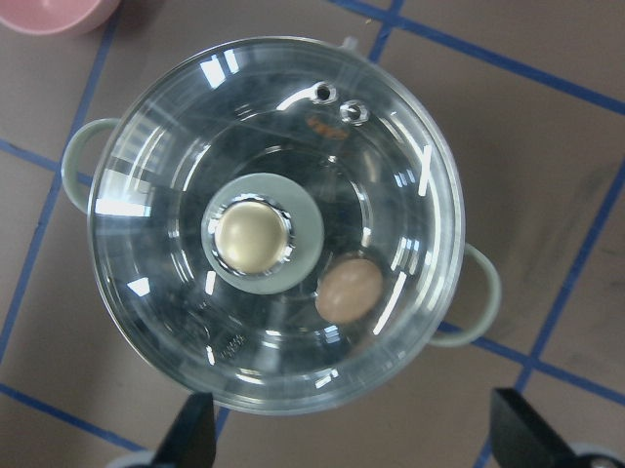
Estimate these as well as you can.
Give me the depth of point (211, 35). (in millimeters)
Approximately 412 mm.
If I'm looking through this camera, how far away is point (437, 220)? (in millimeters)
Roughly 288 mm.
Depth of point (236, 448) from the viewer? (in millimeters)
It's 442 mm away.
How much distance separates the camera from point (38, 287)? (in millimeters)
Estimated at 447 mm.
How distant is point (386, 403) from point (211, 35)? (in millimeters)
Looks like 378 mm.
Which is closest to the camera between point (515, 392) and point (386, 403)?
Point (515, 392) is the nearer one.
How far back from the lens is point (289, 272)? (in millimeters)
About 274 mm.
